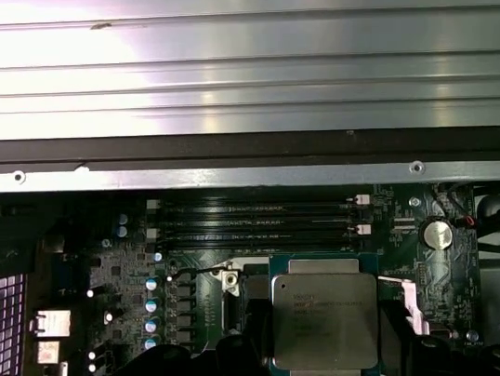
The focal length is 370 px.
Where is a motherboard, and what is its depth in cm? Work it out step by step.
Pixel: (170, 266)
Endpoints: (52, 286), (478, 277)
Span in pixels = √((478 - 52)² + (286 - 277)²) = 426 px
Physical span ≈ 30.5 cm
Distance from the camera = focal length · physical span / span in pixels = 370 · 30.5 / 426 = 26.5 cm
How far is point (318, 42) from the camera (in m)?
0.314
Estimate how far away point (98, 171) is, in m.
0.127
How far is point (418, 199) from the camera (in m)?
0.269
